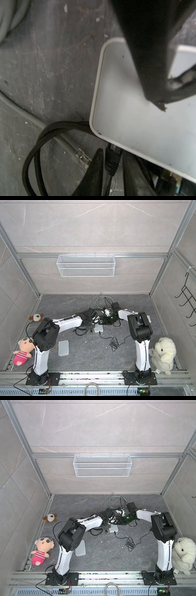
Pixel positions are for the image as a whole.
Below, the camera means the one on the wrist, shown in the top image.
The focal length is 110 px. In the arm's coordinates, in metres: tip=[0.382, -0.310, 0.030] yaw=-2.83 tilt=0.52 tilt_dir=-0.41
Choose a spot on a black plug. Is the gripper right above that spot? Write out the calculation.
Black plug: at (112, 164)
Spot straight below the gripper: (111, 156)
Gap right in the picture ≈ 0.001 m
Gap up in the picture ≈ -0.006 m
Picture right, in the arm's axes = (cos(yaw), sin(yaw)) = (cos(-2.83), sin(-2.83)) = (-0.952, -0.307)
Picture up, in the arm's axes = (-sin(yaw), cos(yaw)) = (0.307, -0.952)
Move = gap right · picture right + gap up · picture up = 0.001 · (-0.952, -0.307) + (-0.006) · (0.307, -0.952) = (-0.003, 0.005) m
New position = tip + move = (0.382, -0.310) + (-0.003, 0.005) = (0.379, -0.305) m
Length of the move = √((-0.003)² + 0.005²) = 0.006 m
Lined up (within 0.02 m)? 0.006 < 0.02, so yes
